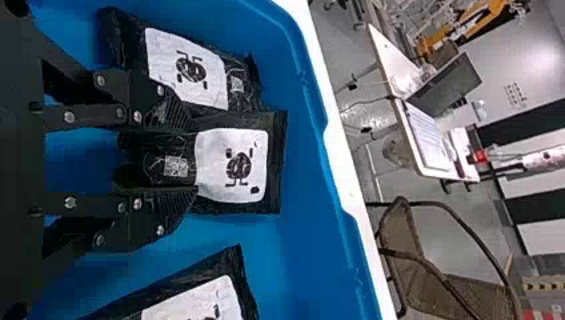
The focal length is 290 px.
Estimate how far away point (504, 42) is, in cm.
674.2
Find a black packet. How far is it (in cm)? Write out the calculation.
Location: (212, 78)
Edge pixels: (107, 46), (260, 99)
Size in the image = √((260 − 107)² + (99 − 46)²) = 162 px
True size ≈ 12.8 cm
Distance from the camera = focal length × true size ÷ size in the image = 290 × 12.8 ÷ 162 = 22.9 cm
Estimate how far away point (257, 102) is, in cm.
27.7
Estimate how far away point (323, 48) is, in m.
2.425
